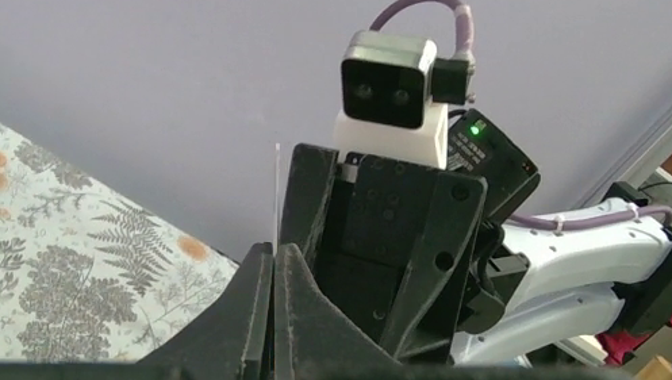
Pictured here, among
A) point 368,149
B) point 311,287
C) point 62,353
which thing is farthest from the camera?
point 62,353

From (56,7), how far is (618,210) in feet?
2.054

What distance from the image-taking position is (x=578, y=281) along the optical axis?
0.488 m

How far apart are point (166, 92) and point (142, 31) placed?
77 mm

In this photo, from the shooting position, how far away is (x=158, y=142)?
72.2 cm

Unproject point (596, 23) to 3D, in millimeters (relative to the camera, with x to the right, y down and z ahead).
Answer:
(315, -203, 730)

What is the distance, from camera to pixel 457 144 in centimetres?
35.4

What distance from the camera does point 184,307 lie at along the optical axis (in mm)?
580

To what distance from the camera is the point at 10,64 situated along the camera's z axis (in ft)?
2.167

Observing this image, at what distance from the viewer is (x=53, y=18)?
0.648 m

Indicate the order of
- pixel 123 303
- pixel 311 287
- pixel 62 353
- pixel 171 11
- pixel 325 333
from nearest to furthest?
pixel 325 333 < pixel 311 287 < pixel 62 353 < pixel 123 303 < pixel 171 11

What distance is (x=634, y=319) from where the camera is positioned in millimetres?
546

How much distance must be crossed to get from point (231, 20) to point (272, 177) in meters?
0.207

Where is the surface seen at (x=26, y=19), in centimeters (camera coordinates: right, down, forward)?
(-36.4, -20.0, 64.5)

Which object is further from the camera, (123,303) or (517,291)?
(123,303)

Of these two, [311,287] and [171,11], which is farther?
[171,11]

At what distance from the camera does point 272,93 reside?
71.8cm

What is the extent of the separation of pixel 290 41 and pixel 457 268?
0.485m

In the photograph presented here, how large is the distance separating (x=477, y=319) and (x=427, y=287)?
16.6 cm

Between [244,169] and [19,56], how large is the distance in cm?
30.5

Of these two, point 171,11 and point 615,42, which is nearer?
point 171,11

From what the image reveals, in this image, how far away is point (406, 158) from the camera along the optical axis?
29.5cm

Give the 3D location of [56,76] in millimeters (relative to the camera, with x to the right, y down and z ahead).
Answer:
(-340, -138, 673)
